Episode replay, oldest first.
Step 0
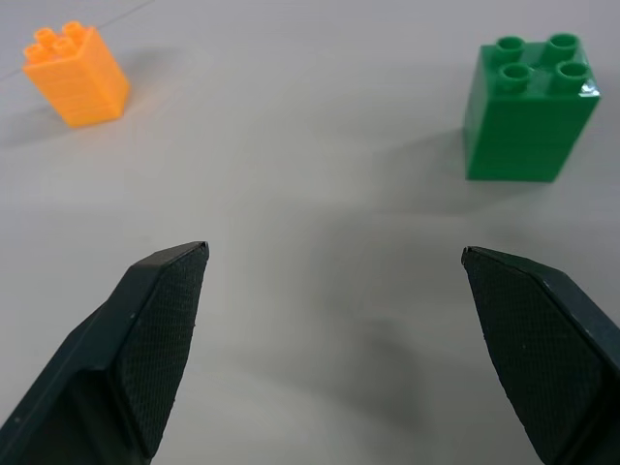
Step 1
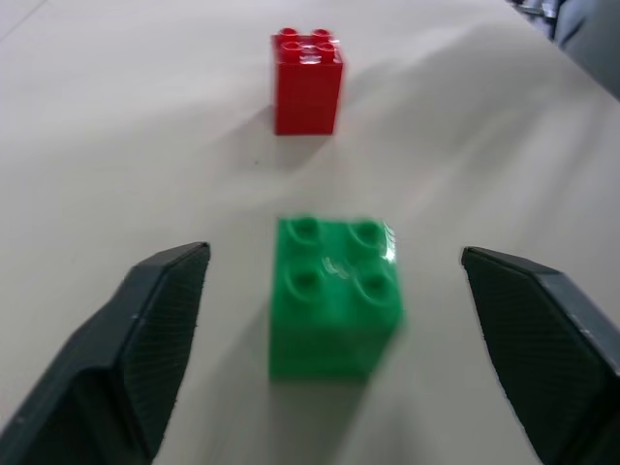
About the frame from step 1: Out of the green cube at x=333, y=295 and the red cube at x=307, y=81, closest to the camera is the green cube.
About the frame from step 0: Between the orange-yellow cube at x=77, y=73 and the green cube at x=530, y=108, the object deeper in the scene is the orange-yellow cube.
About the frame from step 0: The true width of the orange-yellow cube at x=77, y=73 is 4 cm.
